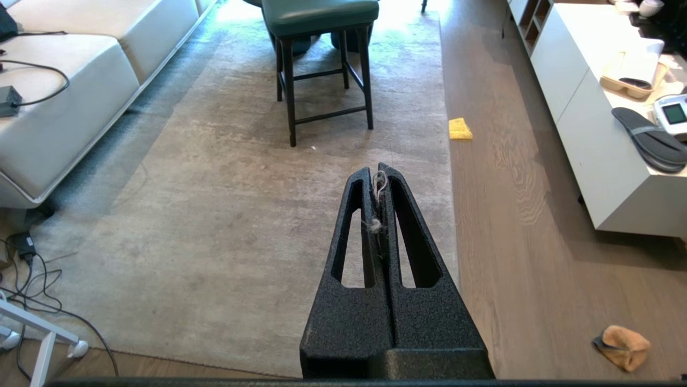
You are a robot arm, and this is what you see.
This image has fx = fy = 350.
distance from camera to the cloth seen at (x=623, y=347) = 1.05 m
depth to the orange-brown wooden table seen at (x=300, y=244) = Not found
